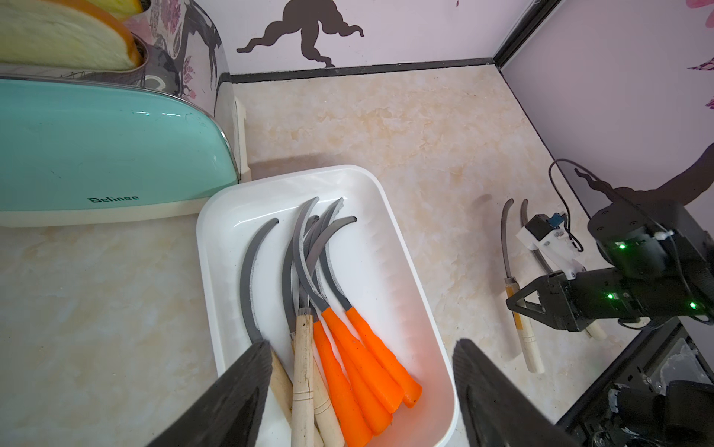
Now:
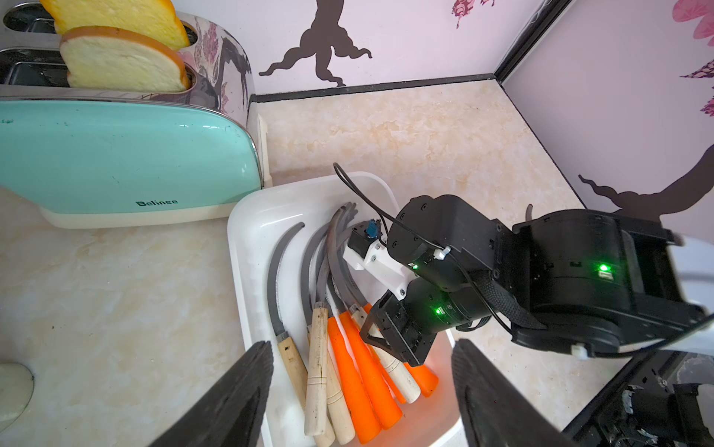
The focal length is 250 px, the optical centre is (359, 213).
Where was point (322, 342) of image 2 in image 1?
[309, 353]
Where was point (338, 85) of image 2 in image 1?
[327, 66]
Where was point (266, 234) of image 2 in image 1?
[243, 233]
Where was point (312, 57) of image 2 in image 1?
[298, 33]
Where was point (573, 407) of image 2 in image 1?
[560, 407]
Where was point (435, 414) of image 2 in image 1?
[421, 423]
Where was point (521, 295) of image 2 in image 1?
moved
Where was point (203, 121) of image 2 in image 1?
[157, 107]
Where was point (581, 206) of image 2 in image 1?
[577, 201]
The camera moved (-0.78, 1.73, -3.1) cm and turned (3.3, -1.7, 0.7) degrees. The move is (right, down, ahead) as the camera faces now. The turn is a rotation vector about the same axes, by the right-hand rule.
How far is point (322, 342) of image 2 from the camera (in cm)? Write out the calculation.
Match in image 1: (309, 353)
Lens distortion: small, but non-square pixels can throw off triangulation
Depth by eye ≈ 31.8 cm
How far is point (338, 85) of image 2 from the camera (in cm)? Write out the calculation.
Match in image 1: (327, 66)
Lens distortion: small, but non-square pixels can throw off triangulation
Depth by eye ≈ 59.7 cm
